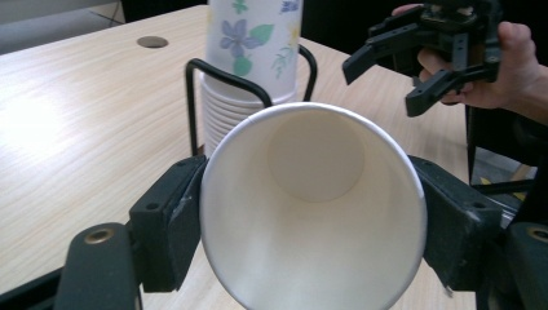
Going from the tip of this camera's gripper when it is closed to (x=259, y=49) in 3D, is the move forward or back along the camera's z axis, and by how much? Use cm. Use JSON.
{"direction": "forward", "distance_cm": 5.3}

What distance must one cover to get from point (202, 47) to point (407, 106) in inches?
15.15

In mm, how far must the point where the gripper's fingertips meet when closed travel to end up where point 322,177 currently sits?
20

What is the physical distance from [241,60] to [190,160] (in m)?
0.097

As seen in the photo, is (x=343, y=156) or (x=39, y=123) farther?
(x=39, y=123)

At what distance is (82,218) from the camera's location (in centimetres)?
22.2

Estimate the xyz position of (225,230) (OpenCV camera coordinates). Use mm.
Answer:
(-16, 25, 92)

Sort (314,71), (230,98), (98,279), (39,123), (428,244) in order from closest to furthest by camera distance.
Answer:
(98,279) → (428,244) → (230,98) → (314,71) → (39,123)

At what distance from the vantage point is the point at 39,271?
190 mm

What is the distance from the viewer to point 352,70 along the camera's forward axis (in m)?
0.292

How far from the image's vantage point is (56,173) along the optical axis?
9.77 inches

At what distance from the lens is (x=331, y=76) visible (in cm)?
48.7

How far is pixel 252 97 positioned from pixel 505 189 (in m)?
1.374

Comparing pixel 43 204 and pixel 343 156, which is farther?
pixel 43 204

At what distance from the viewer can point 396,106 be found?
0.452m

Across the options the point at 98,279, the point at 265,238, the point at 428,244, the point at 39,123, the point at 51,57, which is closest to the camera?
the point at 98,279

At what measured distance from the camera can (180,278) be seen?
0.242ft

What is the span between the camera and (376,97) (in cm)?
46.1

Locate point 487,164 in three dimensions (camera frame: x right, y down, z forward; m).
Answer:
(1.212, 0.054, 1.579)

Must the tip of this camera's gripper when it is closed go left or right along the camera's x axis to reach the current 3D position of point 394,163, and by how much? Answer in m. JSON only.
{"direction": "right", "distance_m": 0.028}

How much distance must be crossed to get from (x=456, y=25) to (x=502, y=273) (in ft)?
0.834

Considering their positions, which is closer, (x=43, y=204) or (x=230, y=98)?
(x=230, y=98)

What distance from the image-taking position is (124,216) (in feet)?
0.756

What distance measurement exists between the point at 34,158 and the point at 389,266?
1.017ft

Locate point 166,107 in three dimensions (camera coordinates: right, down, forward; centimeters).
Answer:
(-13.4, -5.9, 34.6)

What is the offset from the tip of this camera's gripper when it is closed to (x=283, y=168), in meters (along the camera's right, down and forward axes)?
(-0.005, -0.001, 0.017)

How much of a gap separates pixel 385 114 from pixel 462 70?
20.8cm
